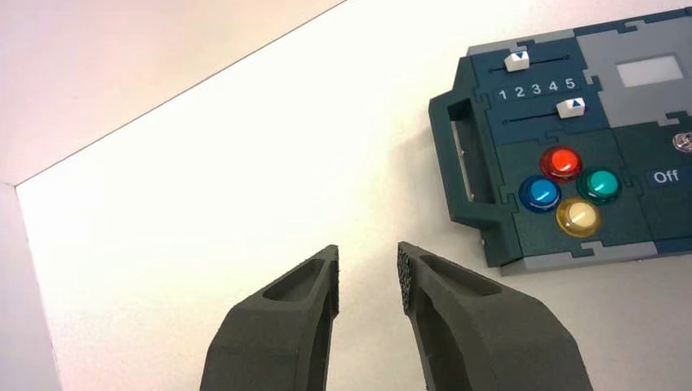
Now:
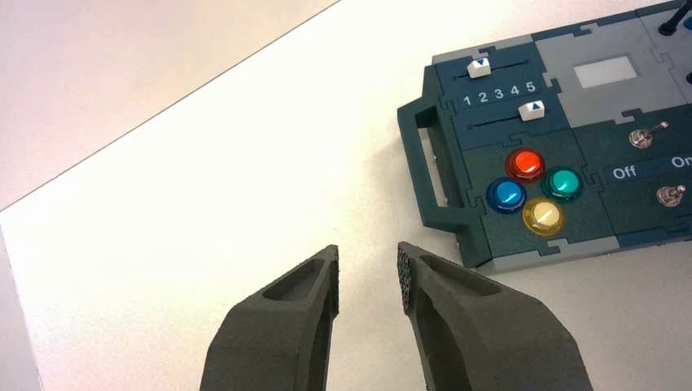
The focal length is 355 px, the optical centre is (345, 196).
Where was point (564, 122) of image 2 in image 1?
[604, 121]
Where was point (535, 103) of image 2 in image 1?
[575, 100]
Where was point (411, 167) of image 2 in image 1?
[442, 160]
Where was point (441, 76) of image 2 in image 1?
[476, 68]
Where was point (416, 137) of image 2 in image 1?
[448, 129]
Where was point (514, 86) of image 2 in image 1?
[553, 82]
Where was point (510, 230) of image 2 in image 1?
[542, 230]
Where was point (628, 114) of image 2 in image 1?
[673, 116]
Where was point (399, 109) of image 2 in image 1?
[432, 100]
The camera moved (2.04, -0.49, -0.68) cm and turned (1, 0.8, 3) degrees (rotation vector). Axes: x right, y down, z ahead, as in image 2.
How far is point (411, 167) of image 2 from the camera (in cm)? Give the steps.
In image 1: (442, 160)
Lens distortion: small
With the camera's turn undone = (442, 160) rotated by (-1, -0.8, -3) degrees = (435, 161)
Parallax in x = 435 - 411 = 24 px
Pixels from centre = 435 - 345 = 90 px
Depth = (focal length * move right - pixels from centre * move ahead) / parallax = (355 * 2.04 - 90 * (-0.68)) / 24 = (724.2 - (-61.2)) / 24 = 785.4 / 24 = 32.7 cm
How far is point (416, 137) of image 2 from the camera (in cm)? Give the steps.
In image 1: (448, 129)
Lens distortion: small
With the camera's turn undone = (448, 129) rotated by (-1, -0.8, -3) degrees = (439, 131)
Parallax in x = 439 - 416 = 23 px
Pixels from centre = 439 - 345 = 94 px
Depth = (focal length * move right - pixels from centre * move ahead) / parallax = (355 * 2.04 - 94 * (-0.68)) / 23 = (724.2 - (-63.92)) / 23 = 788.12 / 23 = 34.3 cm
